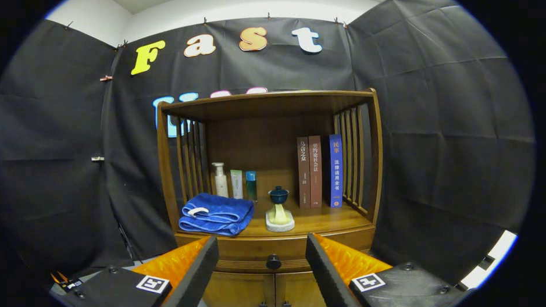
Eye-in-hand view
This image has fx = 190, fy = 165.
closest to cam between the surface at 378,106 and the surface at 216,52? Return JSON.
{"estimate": "surface at 378,106"}
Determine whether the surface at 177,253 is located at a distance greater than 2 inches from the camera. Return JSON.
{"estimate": true}
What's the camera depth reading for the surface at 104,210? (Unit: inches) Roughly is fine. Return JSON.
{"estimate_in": 36}
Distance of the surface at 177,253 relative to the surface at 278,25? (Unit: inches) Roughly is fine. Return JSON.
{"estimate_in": 65}
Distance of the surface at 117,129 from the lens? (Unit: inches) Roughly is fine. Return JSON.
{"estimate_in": 42}
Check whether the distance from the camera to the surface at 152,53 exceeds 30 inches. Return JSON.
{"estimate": true}
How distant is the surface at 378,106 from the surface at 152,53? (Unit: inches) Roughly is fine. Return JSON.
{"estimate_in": 64}
